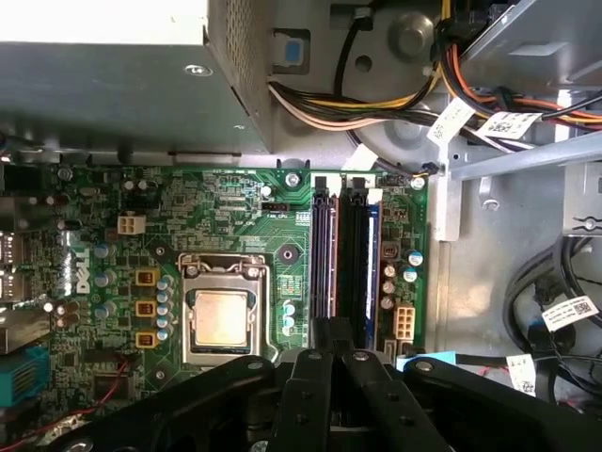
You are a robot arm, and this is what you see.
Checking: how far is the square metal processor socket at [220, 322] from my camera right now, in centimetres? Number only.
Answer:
21.5
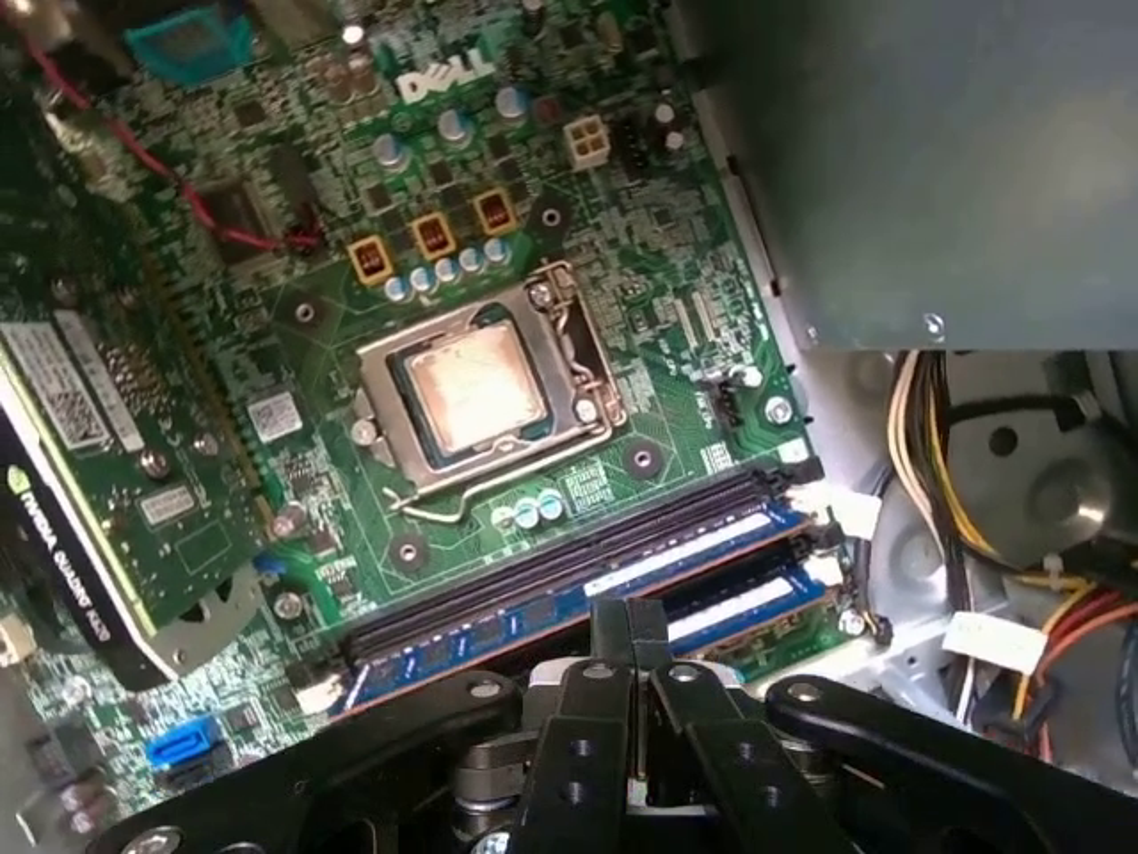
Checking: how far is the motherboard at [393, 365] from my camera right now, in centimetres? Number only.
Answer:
19.9
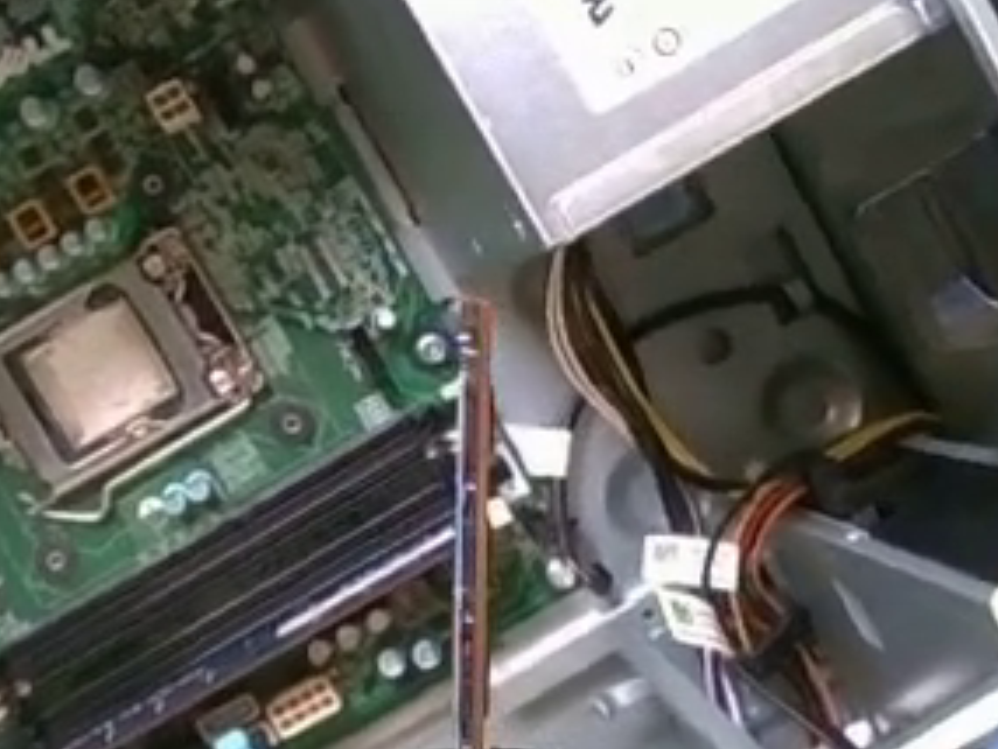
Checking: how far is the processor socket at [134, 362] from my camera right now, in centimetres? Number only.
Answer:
37.3
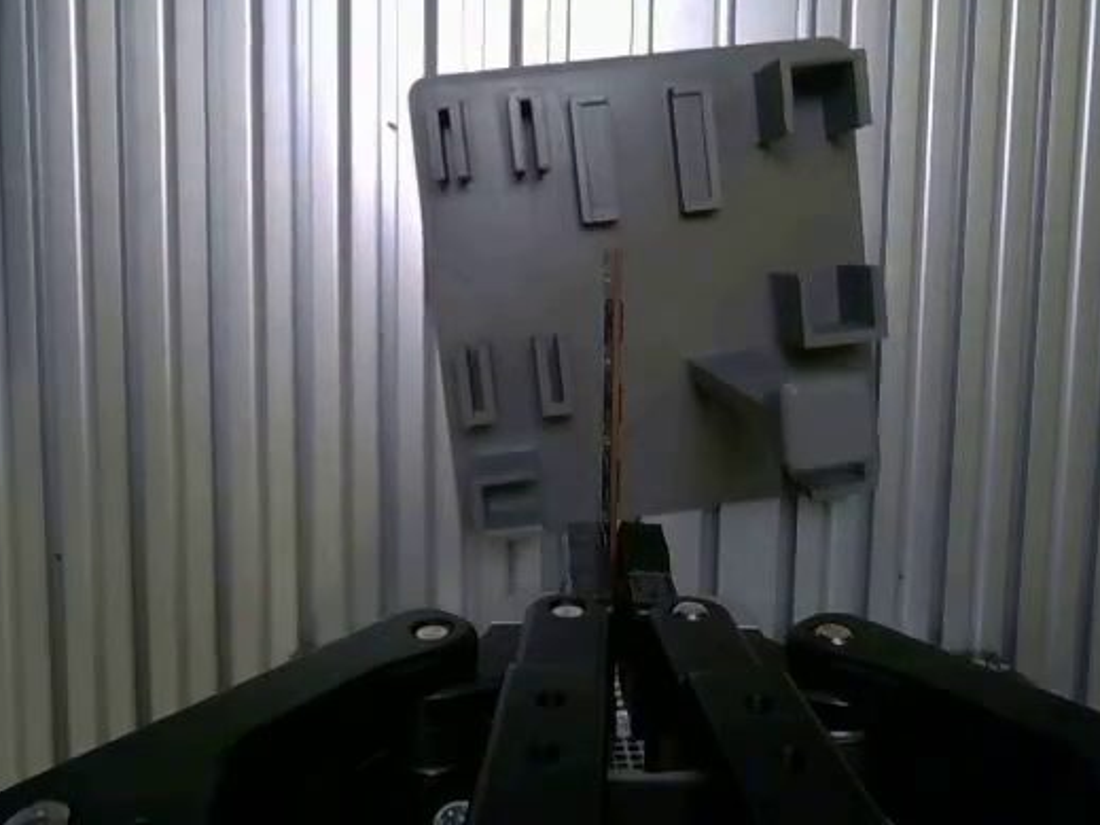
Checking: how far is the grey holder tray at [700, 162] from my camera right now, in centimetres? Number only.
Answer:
38.3
